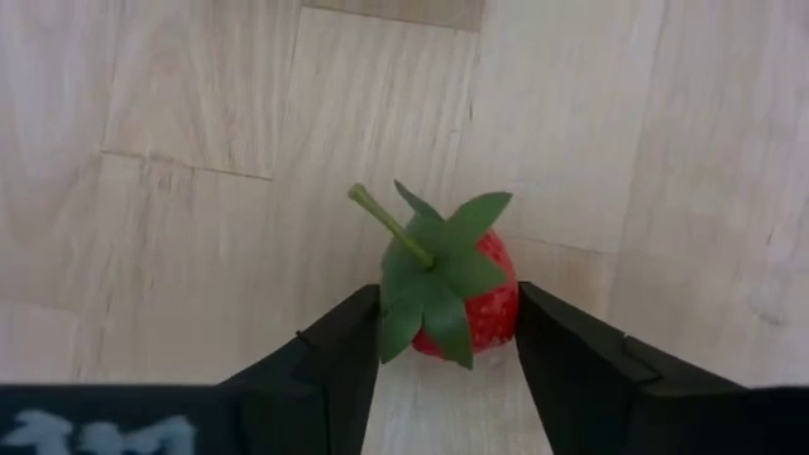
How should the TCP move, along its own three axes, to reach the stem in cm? left by 0.8 cm, then up by 2.1 cm, then back by 1.5 cm
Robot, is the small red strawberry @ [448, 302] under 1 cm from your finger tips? no
